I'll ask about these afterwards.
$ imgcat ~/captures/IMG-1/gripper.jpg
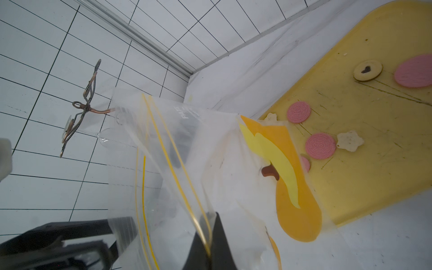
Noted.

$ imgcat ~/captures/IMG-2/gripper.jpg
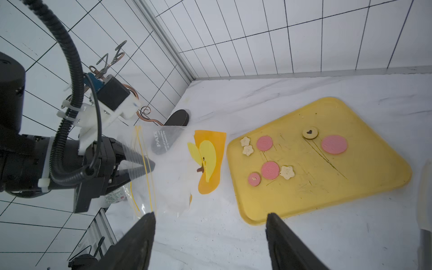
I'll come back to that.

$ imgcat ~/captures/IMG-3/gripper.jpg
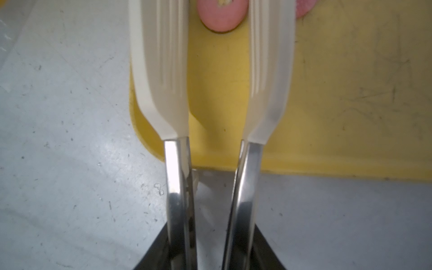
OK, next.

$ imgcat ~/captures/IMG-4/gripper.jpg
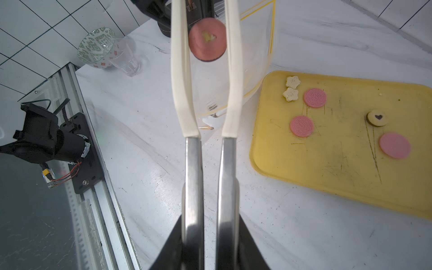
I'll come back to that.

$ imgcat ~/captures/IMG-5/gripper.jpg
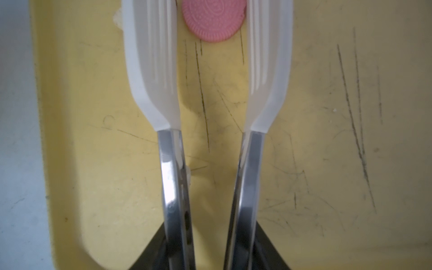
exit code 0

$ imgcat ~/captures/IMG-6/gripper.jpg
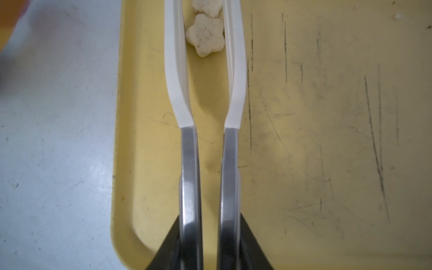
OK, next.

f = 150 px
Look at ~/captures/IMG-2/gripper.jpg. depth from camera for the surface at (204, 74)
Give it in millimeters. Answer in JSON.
{"estimate_mm": 745}
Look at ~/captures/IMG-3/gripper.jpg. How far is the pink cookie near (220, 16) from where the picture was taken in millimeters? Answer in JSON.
{"estimate_mm": 90}
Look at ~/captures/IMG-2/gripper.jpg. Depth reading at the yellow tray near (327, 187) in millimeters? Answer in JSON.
{"estimate_mm": 299}
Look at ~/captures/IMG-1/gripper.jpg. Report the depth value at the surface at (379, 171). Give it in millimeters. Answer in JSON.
{"estimate_mm": 198}
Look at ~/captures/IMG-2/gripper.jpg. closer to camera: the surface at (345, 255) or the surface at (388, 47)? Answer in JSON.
{"estimate": "surface at (345, 255)"}
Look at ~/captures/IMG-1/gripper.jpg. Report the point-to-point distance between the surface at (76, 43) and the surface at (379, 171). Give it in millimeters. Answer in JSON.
{"estimate_mm": 793}
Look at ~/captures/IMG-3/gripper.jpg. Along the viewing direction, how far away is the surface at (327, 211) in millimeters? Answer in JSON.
{"estimate_mm": 101}
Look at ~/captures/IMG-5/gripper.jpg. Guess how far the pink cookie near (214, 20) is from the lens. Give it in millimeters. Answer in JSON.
{"estimate_mm": 101}
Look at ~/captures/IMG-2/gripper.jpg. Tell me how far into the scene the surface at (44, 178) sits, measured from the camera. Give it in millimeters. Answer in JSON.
{"estimate_mm": 161}
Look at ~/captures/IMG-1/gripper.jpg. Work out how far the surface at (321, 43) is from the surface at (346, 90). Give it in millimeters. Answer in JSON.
{"estimate_mm": 115}
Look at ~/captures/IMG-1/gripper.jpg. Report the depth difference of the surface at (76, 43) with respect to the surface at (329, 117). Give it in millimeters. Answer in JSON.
{"estimate_mm": 237}
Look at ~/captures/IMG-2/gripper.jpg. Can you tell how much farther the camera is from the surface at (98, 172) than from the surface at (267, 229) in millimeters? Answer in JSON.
{"estimate_mm": 85}
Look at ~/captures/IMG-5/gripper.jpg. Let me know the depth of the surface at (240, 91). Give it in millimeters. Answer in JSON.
{"estimate_mm": 105}
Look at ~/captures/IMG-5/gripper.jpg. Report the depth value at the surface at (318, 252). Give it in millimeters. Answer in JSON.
{"estimate_mm": 109}
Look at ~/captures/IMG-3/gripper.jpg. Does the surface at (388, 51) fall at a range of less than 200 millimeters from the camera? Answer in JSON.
{"estimate": true}
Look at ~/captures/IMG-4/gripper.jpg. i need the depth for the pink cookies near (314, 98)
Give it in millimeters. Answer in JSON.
{"estimate_mm": 315}
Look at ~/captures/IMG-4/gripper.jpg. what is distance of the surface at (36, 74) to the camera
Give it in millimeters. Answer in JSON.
{"estimate_mm": 453}
